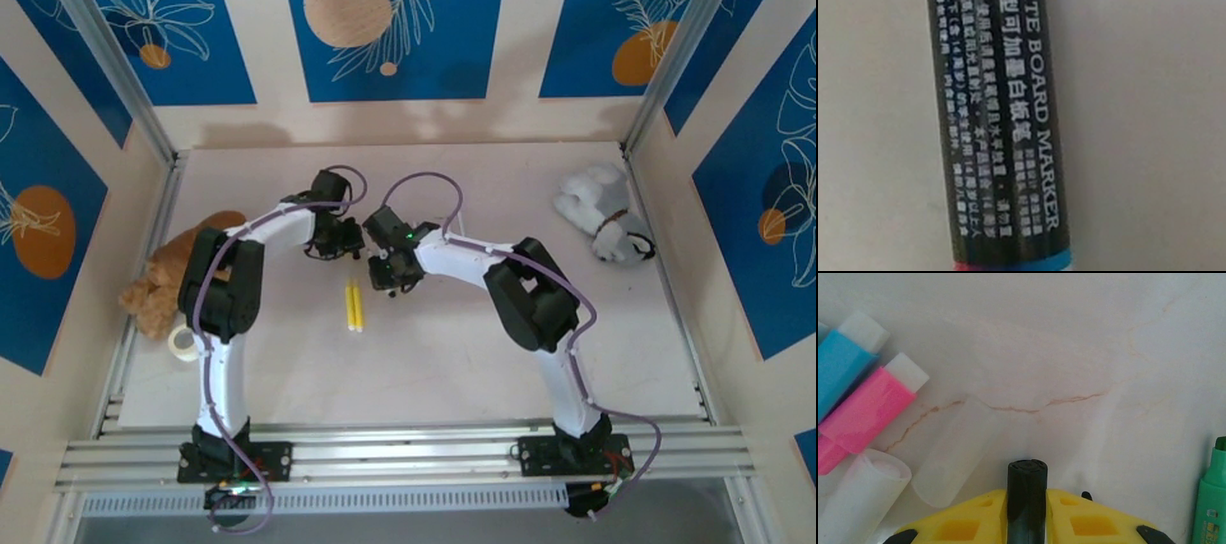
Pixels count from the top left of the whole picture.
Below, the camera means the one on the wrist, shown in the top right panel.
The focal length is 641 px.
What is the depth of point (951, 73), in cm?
7.9
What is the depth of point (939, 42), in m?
0.080
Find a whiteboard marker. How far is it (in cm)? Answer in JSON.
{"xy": [999, 116], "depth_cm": 7.8}
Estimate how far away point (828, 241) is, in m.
0.099
